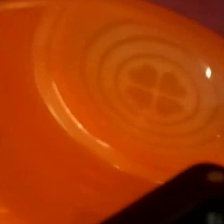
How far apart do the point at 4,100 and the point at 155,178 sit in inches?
2.74

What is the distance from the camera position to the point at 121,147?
0.214 metres

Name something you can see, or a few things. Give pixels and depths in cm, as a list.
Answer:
- orange bowl (154,89): 19.9 cm

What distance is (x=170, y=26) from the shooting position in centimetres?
11.3

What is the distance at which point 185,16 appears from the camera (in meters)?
0.112

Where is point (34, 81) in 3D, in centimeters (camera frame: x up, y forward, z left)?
(1.2, 19.7, 2.9)

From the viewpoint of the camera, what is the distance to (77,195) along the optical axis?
0.208 m

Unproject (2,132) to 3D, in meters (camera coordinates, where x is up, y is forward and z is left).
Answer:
(-0.007, 0.197, 0.040)

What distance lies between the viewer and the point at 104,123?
210 mm

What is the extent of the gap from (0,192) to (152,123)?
6.3 centimetres

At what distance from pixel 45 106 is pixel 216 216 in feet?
0.356

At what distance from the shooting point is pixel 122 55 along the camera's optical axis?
0.193 metres

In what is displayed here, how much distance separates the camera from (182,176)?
4.68 inches

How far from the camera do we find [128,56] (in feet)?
0.634

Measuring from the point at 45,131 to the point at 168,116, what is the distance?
4.9 centimetres
